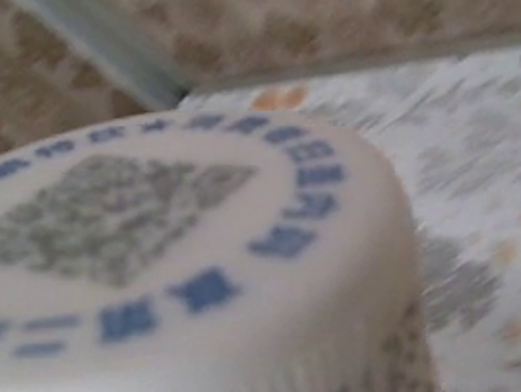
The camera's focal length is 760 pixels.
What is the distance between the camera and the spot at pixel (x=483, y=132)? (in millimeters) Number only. 564
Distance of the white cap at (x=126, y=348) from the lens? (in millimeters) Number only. 49
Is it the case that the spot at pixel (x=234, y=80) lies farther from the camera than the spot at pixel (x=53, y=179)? Yes.
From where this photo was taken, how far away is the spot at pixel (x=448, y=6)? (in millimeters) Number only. 638
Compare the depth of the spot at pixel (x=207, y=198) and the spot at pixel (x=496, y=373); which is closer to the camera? spot at pixel (x=207, y=198)
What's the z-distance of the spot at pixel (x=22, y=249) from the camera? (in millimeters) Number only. 63
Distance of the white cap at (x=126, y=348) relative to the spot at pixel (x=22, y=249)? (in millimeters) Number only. 18
